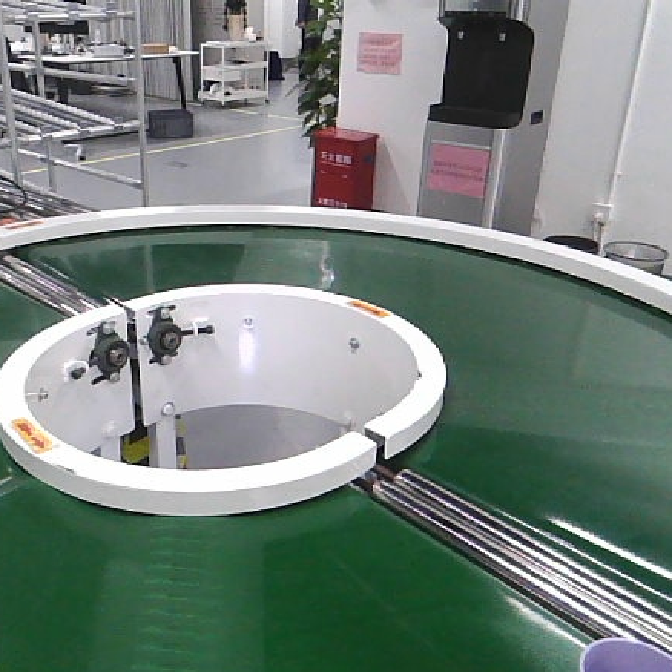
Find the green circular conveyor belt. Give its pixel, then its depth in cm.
(566, 376), 115.6 cm
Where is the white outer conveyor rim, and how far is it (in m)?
(665, 273), 3.283 m
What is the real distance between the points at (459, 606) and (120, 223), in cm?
129.9
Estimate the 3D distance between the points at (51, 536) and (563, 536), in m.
0.549
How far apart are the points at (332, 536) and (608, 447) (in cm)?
41.1
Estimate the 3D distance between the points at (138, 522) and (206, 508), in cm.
7.6
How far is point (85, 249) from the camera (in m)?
1.756
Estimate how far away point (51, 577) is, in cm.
74.8
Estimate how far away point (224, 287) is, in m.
1.348
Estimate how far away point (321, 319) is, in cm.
130.6
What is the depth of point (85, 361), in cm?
120.1
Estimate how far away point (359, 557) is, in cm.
77.4
